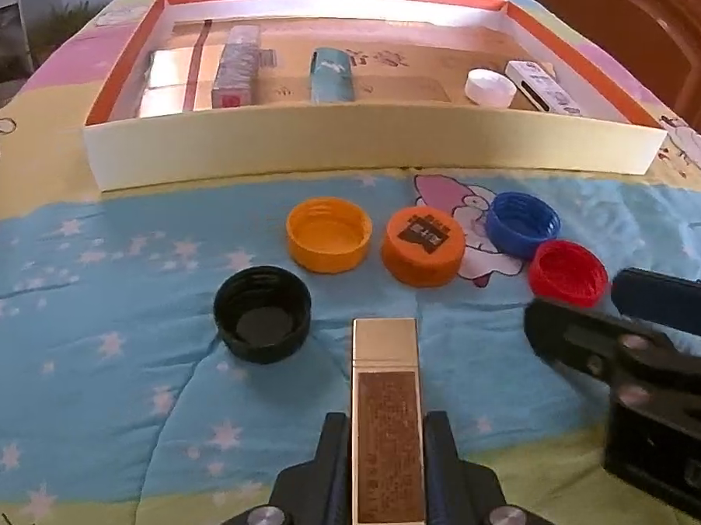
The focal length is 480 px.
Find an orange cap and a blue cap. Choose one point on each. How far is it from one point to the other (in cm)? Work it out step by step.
Orange cap: pixel (425, 242), depth: about 16.7 cm
Blue cap: pixel (520, 221), depth: about 19.1 cm
Difference in the image plane: about 4.3 cm
Depth difference = 19.1 - 16.7 = 2.4 cm
Straight-line distance = sqrt(difference in the image plane^2 + depth difference^2) = sqrt(4.3^2 + 2.4^2) = 4.9 cm
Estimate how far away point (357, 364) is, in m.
0.124
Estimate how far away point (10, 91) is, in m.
1.337
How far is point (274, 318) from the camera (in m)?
0.147
